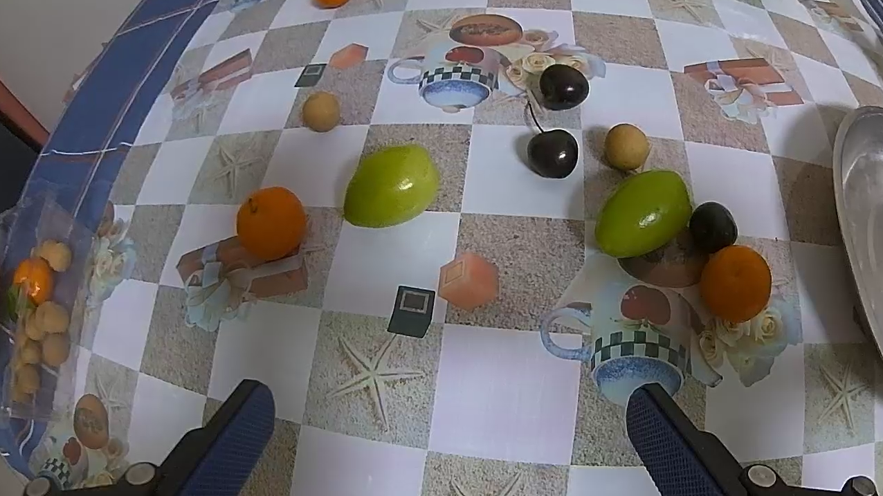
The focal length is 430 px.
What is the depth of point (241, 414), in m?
0.09
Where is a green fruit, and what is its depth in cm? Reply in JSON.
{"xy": [395, 182], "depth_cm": 20.3}
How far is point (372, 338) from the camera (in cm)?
20.7
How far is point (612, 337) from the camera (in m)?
0.19
